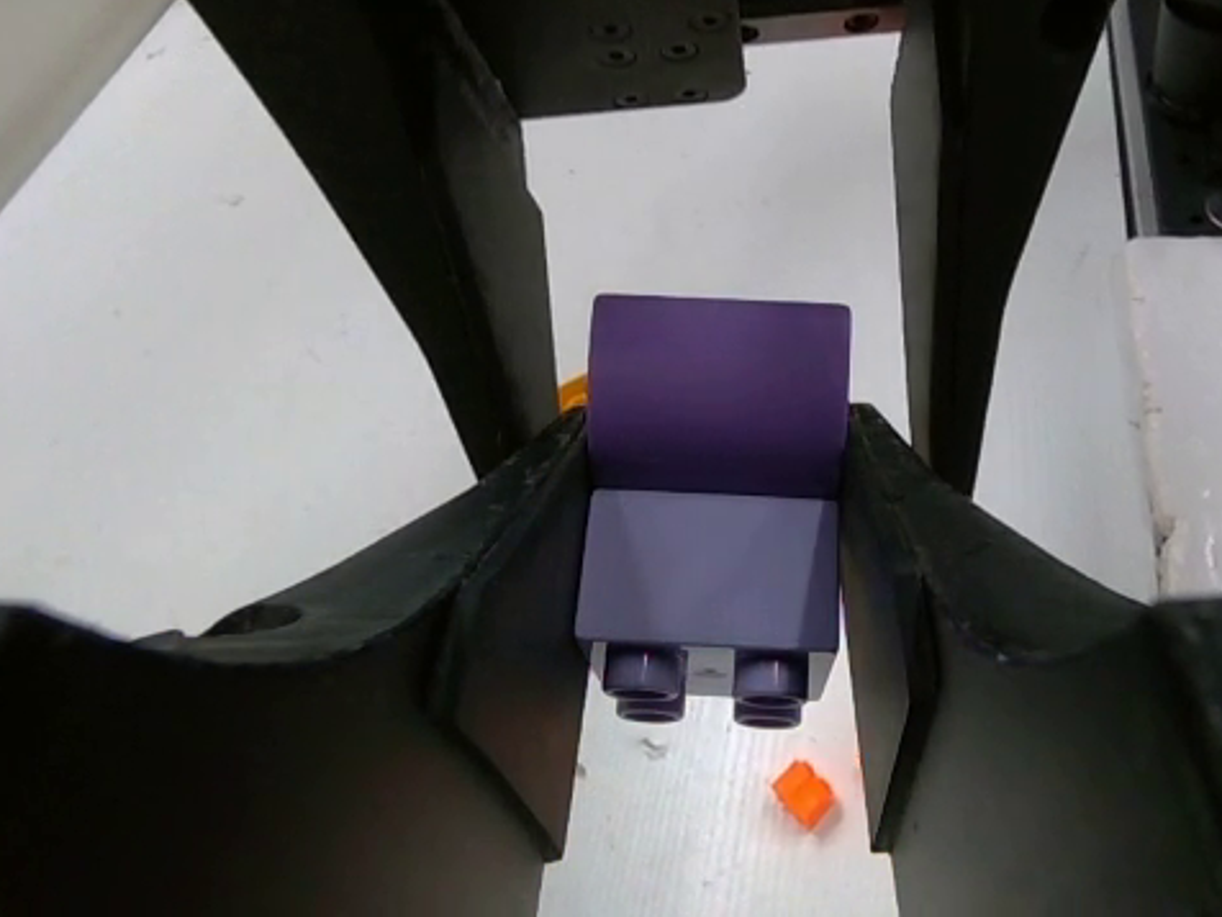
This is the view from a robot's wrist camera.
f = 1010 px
Find the true width of the small purple brick seen at 722,396.
=> around 0.032 m
From this vantage point, how far off is the small purple brick seen at 722,396?
=> around 0.124 m
